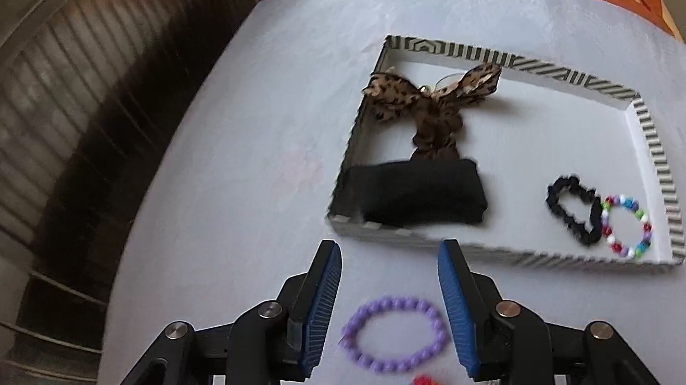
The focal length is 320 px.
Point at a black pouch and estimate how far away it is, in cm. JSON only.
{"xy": [400, 191], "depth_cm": 23.3}
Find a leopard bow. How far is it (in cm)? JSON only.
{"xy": [391, 95], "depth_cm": 27.5}
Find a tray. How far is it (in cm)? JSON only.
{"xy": [553, 119], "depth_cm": 31.9}
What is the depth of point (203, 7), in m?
0.417
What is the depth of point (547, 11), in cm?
36.0
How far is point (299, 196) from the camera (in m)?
0.267
